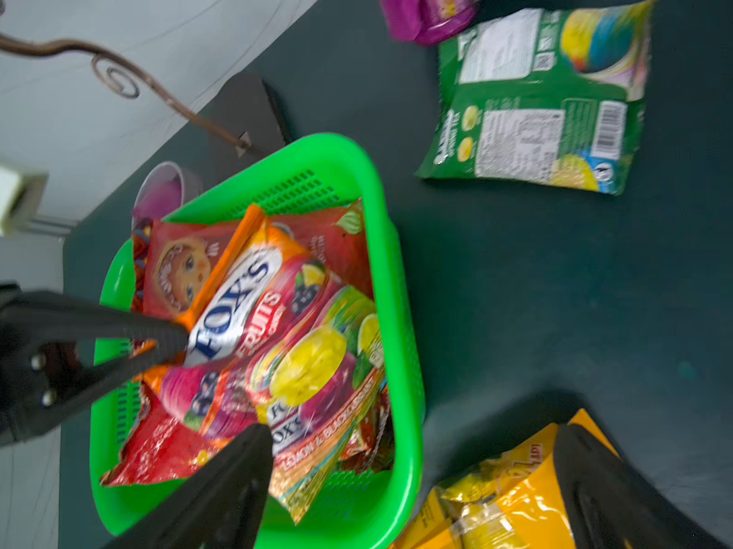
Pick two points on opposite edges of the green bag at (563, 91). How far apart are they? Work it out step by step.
Real size ≈ 15.5 cm
Edges: (440, 80), (642, 98)
Size in the image = √((642 − 440)² + (98 − 80)²) = 203 px
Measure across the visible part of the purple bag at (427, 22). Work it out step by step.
Real size ≈ 7.8 cm
Edges: (386, 22), (469, 22)
Size in the image = 469 − 386 = 83 px
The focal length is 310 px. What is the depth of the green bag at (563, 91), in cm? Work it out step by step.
Depth = focal length × real size ÷ size in the image = 310 × 15.5 ÷ 203 = 23.7 cm
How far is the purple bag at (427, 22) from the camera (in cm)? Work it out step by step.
Depth = focal length × real size ÷ size in the image = 310 × 7.8 ÷ 83 = 29.1 cm
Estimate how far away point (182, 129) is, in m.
0.528
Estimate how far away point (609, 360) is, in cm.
21.6
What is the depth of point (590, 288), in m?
0.227
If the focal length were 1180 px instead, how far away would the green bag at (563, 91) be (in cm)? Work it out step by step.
Depth = focal length × real size ÷ size in the image = 1180 × 15.5 ÷ 203 = 90.1 cm
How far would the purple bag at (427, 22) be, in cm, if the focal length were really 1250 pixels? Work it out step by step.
Depth = focal length × real size ÷ size in the image = 1250 × 7.8 ÷ 83 = 117.5 cm
